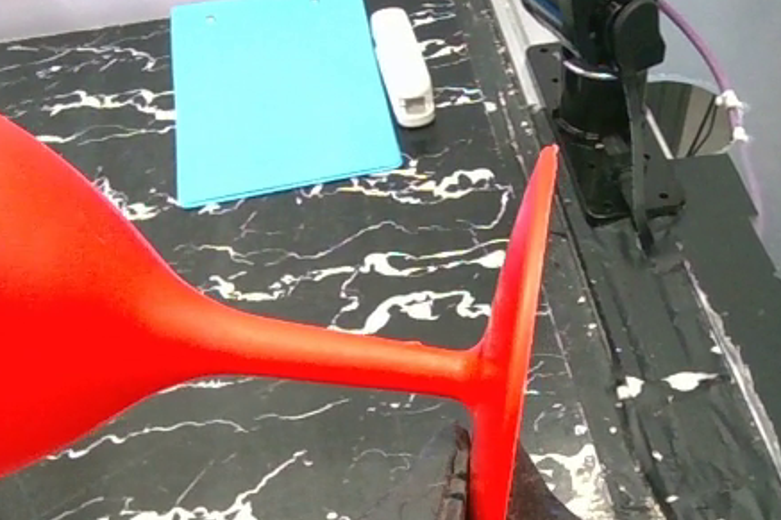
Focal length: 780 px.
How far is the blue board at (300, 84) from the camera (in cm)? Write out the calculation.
Real span ≈ 15.9 cm
Opposite edges: (175, 109), (377, 70)
Apparent span = sqrt((377 - 175)^2 + (109 - 70)^2) = 206 px
Distance from the camera = focal length * real span / apparent span = 780 * 15.9 / 206 = 60.2 cm
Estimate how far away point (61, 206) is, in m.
0.11
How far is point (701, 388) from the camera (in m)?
0.45
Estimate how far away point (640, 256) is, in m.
0.51
